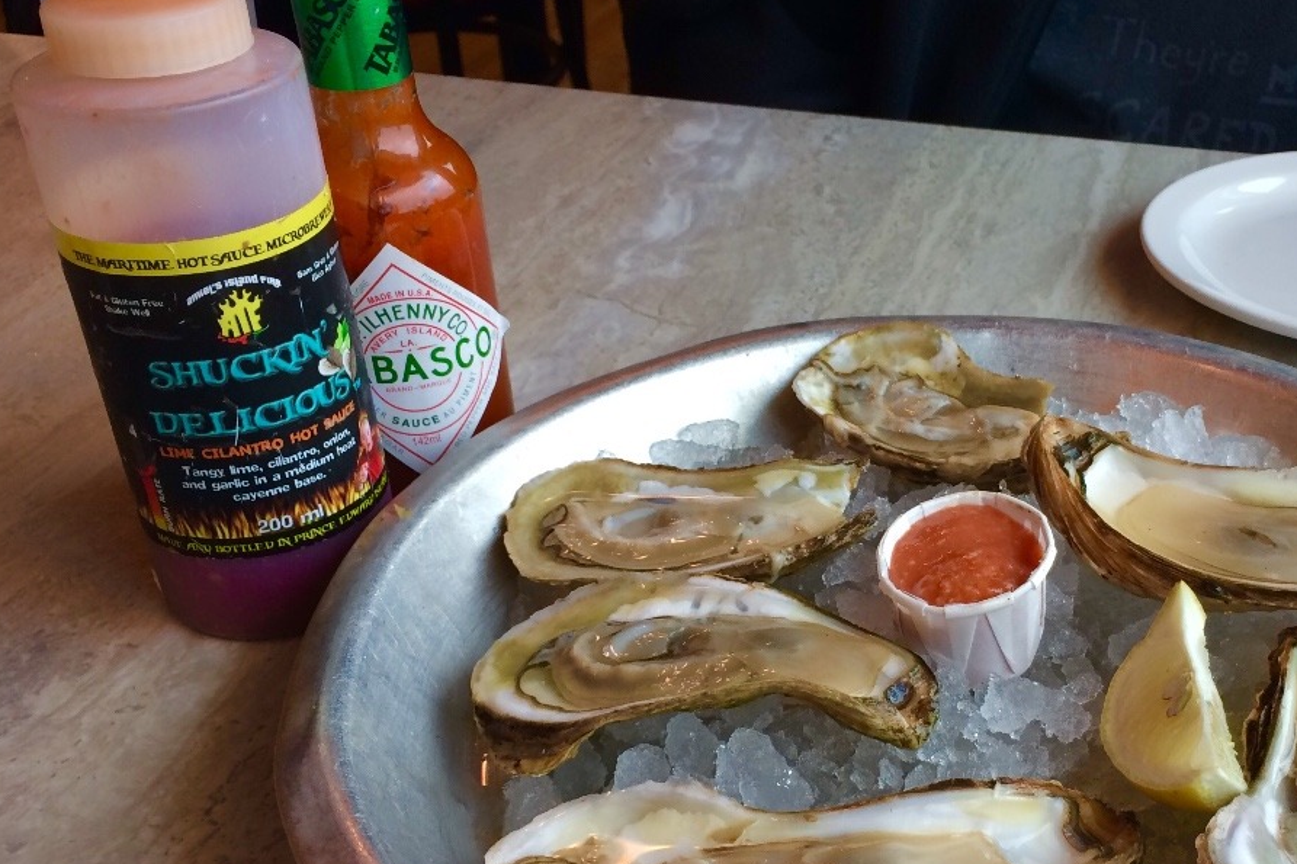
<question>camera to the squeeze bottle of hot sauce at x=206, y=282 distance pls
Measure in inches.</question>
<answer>16.5 in</answer>
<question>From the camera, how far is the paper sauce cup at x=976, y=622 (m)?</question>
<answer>0.458 m</answer>
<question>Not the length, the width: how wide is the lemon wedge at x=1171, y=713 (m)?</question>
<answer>0.026 m</answer>
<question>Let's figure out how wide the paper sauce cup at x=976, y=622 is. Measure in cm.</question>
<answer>4.4 cm</answer>
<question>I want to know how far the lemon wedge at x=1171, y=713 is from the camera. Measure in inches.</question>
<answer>16.5 in</answer>
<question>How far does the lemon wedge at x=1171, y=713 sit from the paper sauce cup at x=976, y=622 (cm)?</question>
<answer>5.9 cm</answer>
